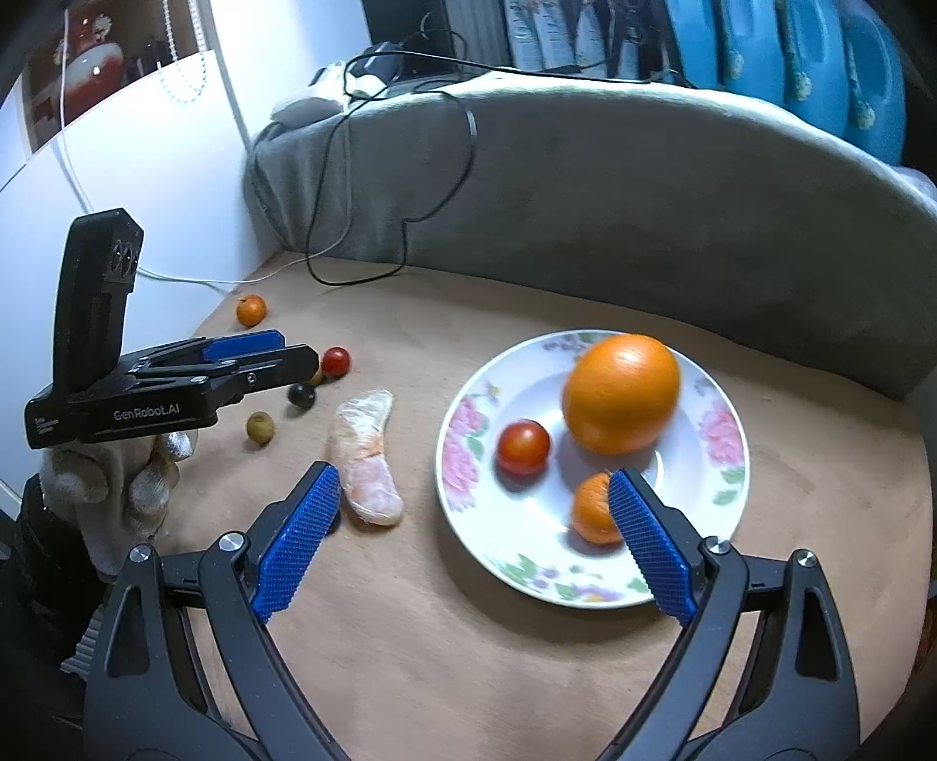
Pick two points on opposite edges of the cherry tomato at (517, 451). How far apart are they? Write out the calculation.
Physical span ~ 3.1 cm
Opposite edges: (495, 451), (550, 451)
Apparent span = 550 - 495 = 55 px
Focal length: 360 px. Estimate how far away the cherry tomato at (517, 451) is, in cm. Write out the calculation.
Distance from the camera = focal length * physical span / apparent span = 360 * 3.1 / 55 = 20.3 cm
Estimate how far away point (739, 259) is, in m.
0.20
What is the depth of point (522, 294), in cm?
32.9
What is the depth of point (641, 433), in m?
0.17
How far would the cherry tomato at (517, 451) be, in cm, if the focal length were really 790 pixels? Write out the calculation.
Distance from the camera = focal length * physical span / apparent span = 790 * 3.1 / 55 = 44.5 cm
